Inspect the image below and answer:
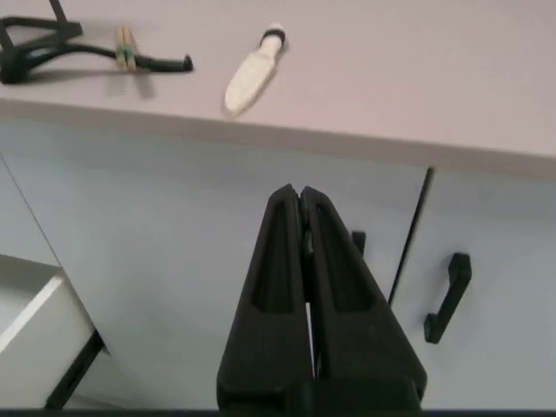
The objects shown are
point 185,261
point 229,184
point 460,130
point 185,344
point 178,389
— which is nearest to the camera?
point 460,130

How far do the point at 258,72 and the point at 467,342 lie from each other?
35.6 centimetres

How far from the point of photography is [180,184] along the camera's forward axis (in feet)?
1.10

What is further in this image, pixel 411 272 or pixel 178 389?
pixel 178 389

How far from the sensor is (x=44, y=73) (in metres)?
0.34

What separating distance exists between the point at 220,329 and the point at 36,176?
0.918 feet

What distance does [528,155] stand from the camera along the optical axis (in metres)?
0.25

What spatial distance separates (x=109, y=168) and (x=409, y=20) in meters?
0.43

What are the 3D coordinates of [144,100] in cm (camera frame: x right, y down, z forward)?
(-10.5, -8.5, 29.2)

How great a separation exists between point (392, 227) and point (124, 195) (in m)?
0.25

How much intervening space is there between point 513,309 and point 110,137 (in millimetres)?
406

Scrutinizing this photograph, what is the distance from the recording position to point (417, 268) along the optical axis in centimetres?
35.5

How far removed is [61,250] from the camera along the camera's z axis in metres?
0.45

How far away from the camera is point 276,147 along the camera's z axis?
27.9 centimetres

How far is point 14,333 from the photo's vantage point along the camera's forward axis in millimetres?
444

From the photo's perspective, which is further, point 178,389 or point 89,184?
point 178,389

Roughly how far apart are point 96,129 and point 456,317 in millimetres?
389

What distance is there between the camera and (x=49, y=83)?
0.32 m

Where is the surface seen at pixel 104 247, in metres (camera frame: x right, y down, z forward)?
(-0.198, 0.045, 0.423)

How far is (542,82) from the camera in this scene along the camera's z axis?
33.0 cm

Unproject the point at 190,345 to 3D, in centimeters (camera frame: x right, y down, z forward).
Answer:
(-12.7, 19.8, 53.5)

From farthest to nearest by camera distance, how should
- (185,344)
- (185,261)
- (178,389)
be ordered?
1. (178,389)
2. (185,344)
3. (185,261)

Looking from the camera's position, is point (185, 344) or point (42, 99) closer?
point (42, 99)
